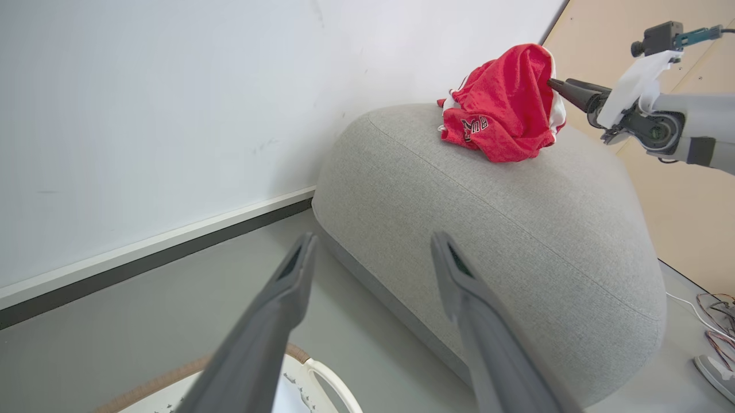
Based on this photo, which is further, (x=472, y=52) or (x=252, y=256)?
(x=472, y=52)

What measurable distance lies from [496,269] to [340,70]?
0.451m

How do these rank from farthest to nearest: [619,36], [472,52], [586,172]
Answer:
[619,36], [472,52], [586,172]

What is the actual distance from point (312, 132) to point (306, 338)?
40.5 centimetres

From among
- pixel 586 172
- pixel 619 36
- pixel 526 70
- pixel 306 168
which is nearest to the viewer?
pixel 526 70

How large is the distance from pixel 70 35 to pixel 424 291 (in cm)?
51.1

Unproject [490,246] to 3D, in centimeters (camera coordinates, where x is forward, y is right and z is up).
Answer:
(36.7, 16.0, -3.6)

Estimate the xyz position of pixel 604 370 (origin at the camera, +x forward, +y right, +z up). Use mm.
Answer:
(326, 284, -182)

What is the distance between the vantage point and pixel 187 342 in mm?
425

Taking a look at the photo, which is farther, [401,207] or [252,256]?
[252,256]

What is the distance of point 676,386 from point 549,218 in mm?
783

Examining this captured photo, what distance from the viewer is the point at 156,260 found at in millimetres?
480

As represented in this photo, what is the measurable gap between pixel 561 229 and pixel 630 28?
1452 mm

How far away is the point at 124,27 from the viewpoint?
0.274 metres

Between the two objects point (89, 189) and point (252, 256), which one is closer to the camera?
point (89, 189)

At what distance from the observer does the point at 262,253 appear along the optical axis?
0.595m

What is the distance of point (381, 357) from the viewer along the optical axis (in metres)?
0.517

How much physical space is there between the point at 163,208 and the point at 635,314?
66.8 centimetres

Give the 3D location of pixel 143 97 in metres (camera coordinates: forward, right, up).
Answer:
(0.327, -0.271, 0.148)

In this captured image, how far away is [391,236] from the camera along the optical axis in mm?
450

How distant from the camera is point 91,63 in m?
0.272

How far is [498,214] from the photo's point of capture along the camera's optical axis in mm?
371

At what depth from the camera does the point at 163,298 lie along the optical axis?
1.506 feet
